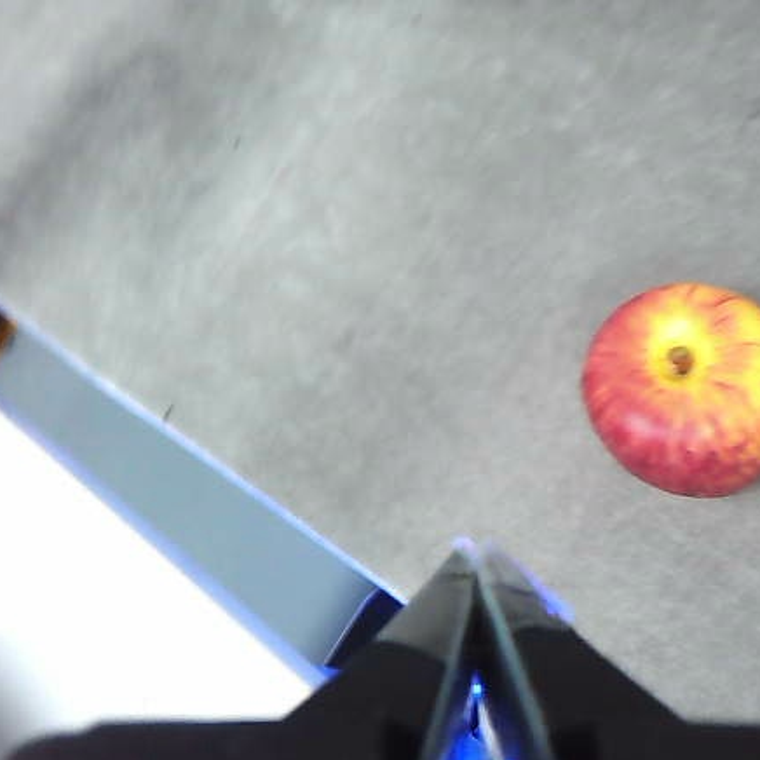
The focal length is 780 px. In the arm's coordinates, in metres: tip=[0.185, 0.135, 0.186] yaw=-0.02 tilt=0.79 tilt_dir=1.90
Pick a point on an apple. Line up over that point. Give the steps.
Apple: at (694, 382)
Going straight down, the gripper lands at: (630, 650)
Offset right in the picture: about 0.034 m
Offset up in the picture: about 0.077 m
Picture right, in the arm's axes = (cos(yaw), sin(yaw)) = (cos(-0.02), sin(-0.02)) = (1.000, -0.020)
Picture up, in the arm's axes = (-sin(yaw), cos(yaw)) = (0.020, 1.000)
Move = offset right * picture right + offset up * picture up = 0.034 * (1.000, -0.020) + 0.077 * (0.020, 1.000) = (0.036, 0.076) m
Target = tip + move = (0.185, 0.135) + (0.036, 0.076) = (0.221, 0.211) m
Distance to move = sqrt(0.036^2 + 0.076^2) = 0.084 m
Already lined up (within 0.02 m)? 0.084 >= 0.02, so no
